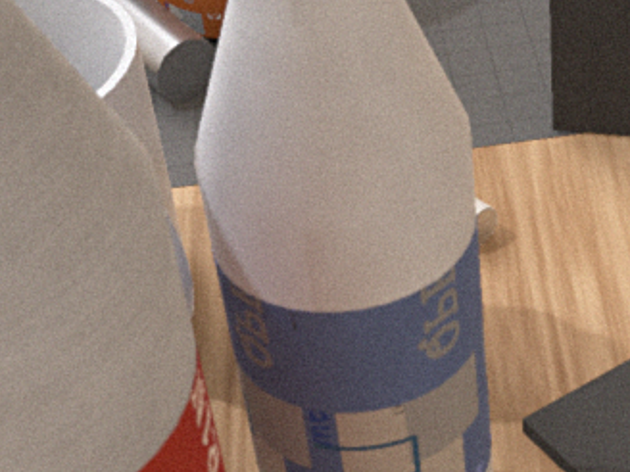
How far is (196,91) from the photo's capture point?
0.600 meters

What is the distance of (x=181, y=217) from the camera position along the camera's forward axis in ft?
1.793

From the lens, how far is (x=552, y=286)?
49.7cm

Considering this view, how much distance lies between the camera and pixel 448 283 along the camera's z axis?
0.337 meters
